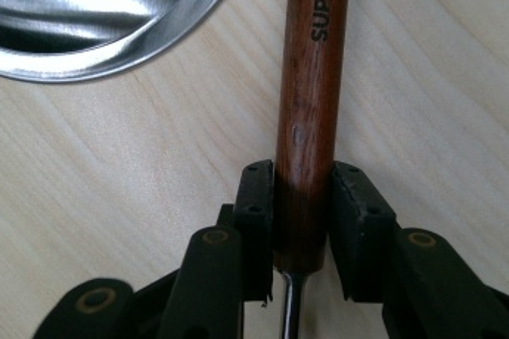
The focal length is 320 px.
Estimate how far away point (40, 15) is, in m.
0.109
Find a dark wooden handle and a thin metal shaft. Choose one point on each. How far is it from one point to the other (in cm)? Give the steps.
Dark wooden handle: pixel (317, 2), depth ≈ 7.7 cm
Thin metal shaft: pixel (295, 279), depth ≈ 8.5 cm
Offset across the image ≈ 7.0 cm
Depth offset = 8.5 - 7.7 = 0.8 cm
Straight-line distance = sqrt(offset across the image^2 + depth offset^2) = sqrt(7.0^2 + 0.8^2) = 7.0 cm
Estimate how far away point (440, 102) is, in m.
0.110
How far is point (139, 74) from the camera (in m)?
0.113
